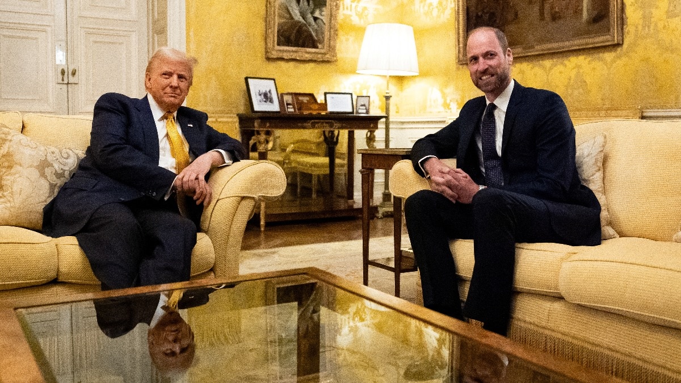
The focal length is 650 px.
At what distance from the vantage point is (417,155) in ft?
8.77

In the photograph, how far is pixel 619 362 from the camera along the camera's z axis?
1871 mm

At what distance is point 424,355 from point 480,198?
96 cm

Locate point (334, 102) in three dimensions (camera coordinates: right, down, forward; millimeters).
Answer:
(-54, -804, 5891)

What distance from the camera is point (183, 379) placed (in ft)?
4.20

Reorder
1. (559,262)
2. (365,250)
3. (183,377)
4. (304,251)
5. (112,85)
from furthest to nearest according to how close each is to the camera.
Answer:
(112,85) → (304,251) → (365,250) → (559,262) → (183,377)

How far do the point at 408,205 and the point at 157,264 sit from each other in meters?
0.96

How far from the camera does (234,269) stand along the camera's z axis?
2.56 m

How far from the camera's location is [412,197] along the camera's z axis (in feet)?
8.27

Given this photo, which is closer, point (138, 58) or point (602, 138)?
point (602, 138)

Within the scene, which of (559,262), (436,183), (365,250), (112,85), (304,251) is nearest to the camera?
(559,262)

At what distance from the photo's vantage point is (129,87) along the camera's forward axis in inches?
219

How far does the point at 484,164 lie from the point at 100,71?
13.1 feet

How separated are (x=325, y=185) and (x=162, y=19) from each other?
2020 mm

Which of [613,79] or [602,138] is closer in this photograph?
[602,138]

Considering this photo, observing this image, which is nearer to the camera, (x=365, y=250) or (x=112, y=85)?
(x=365, y=250)

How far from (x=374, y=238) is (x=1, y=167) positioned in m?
2.91

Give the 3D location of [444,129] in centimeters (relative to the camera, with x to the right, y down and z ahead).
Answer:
(45, -27, 283)

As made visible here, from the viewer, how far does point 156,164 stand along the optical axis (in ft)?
8.71

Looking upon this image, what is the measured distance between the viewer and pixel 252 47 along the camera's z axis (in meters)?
5.66

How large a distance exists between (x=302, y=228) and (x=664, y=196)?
3323 mm

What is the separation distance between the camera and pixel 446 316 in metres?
1.51

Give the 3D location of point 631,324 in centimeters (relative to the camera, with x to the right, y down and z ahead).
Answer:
(83, 38, 185)
